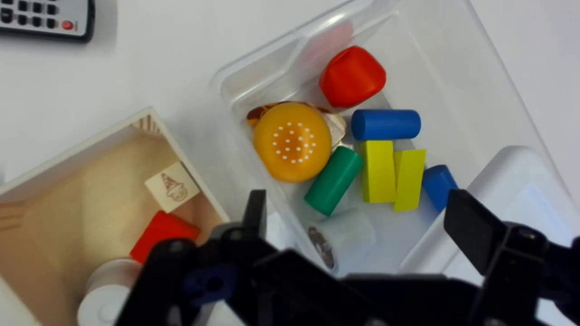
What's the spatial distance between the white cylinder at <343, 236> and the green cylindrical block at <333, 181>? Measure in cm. around 5.1 cm
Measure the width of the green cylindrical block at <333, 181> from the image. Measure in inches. around 1.1 in
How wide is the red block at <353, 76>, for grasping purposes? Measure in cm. around 5.5 cm
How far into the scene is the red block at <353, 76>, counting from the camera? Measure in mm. around 290 mm
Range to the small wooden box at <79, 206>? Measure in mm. around 265 mm
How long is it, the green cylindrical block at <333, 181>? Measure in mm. around 62 mm
